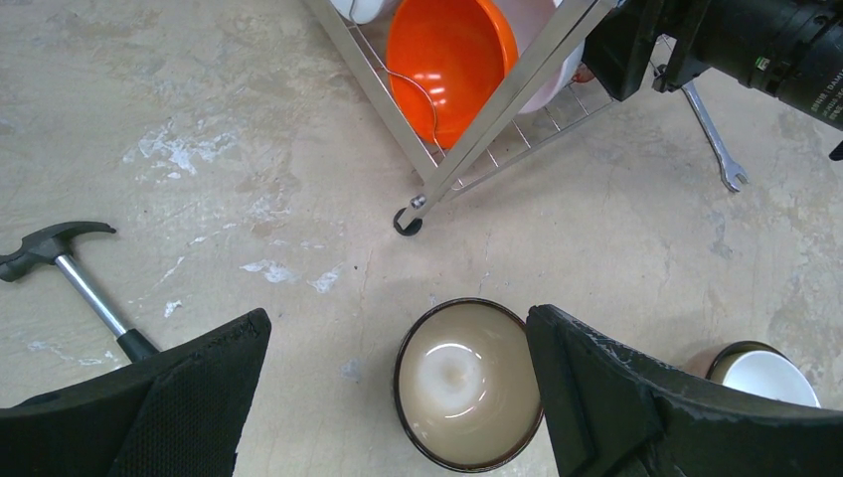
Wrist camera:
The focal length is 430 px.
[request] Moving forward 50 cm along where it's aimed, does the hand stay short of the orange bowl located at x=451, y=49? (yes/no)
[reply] no
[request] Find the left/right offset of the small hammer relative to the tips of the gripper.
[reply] 23.4 cm to the left
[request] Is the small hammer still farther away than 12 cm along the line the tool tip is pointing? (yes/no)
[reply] no
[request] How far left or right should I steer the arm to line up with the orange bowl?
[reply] 2.5 cm to the right
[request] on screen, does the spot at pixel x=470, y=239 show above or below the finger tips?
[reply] above
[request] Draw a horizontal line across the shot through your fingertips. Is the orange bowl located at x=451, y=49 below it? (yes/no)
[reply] no
